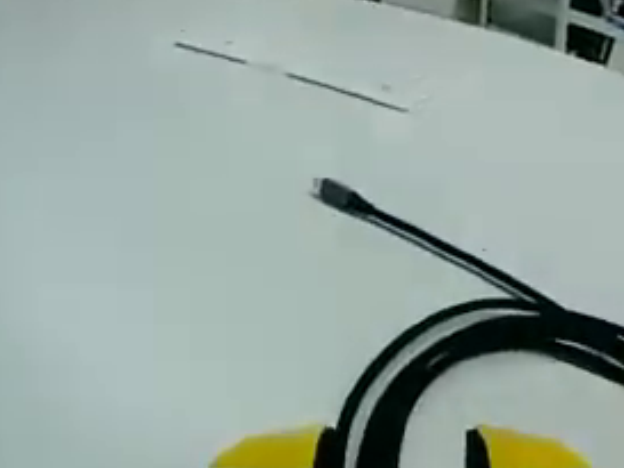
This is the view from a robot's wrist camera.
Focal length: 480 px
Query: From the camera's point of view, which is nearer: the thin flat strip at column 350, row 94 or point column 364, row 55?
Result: The thin flat strip at column 350, row 94 is closer.
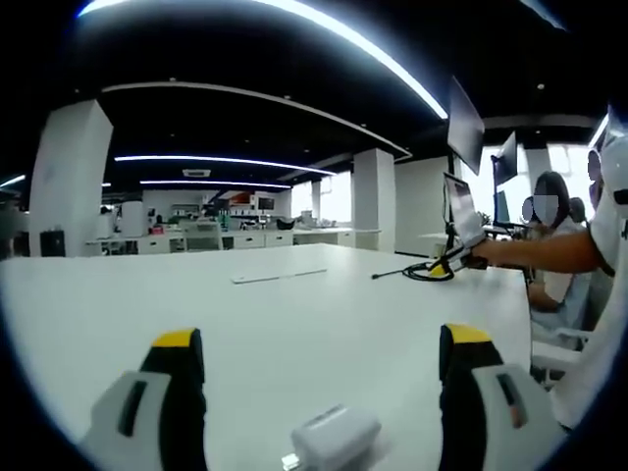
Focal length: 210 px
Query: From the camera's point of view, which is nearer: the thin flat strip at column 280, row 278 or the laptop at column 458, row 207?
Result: The thin flat strip is closer.
